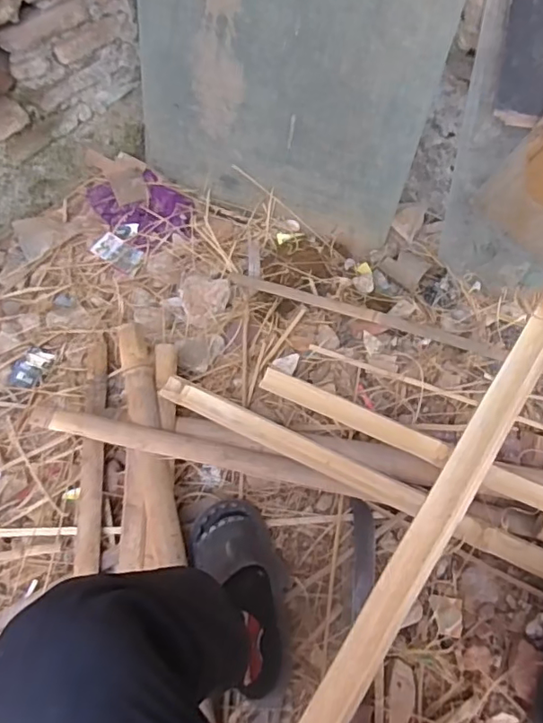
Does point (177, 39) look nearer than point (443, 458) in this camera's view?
No

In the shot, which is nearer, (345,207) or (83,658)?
(83,658)

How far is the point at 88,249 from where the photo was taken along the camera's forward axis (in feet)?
4.14

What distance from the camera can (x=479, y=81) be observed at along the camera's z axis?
844 mm

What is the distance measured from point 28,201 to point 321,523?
39.17 inches

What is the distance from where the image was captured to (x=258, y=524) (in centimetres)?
90.2

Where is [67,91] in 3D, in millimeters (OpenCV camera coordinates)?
(-450, -616, 1223)

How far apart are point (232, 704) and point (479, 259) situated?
897 mm

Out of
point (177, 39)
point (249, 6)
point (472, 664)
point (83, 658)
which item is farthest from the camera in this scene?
point (177, 39)

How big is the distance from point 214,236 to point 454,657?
0.93 metres

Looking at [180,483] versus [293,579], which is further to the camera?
[180,483]

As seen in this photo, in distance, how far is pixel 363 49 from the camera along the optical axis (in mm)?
891

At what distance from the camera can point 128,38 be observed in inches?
48.46

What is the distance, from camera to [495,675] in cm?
77.7

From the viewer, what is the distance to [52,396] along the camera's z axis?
107.0 cm

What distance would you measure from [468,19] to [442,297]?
499 millimetres

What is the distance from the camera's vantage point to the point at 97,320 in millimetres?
1170

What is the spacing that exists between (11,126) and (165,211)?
35.2 centimetres

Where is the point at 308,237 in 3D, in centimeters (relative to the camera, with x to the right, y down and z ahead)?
(9.2, -29.2, 120.8)

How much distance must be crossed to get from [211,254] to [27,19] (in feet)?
1.91

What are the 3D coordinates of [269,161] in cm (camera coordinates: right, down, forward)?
(0.3, -44.3, 114.7)

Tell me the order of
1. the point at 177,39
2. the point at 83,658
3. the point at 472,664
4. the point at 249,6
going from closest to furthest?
the point at 83,658 < the point at 472,664 < the point at 249,6 < the point at 177,39

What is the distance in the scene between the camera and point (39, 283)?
123.6cm
